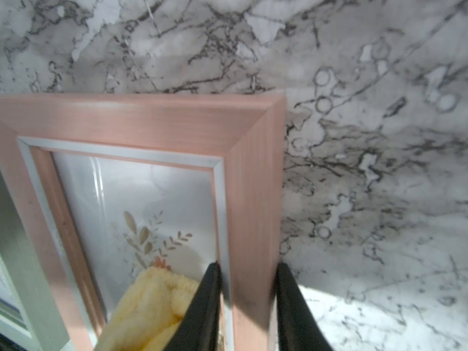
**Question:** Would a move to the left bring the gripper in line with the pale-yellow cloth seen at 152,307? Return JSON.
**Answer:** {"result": true}

